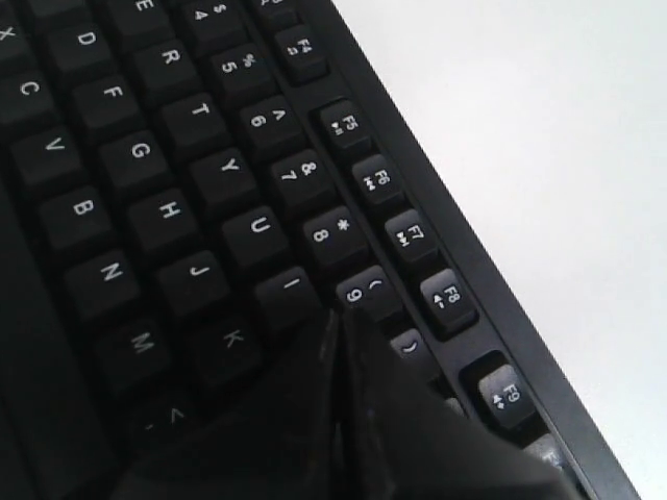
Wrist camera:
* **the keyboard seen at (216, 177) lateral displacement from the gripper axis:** left by 3 cm
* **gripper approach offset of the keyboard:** 3 cm
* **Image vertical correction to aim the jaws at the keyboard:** up
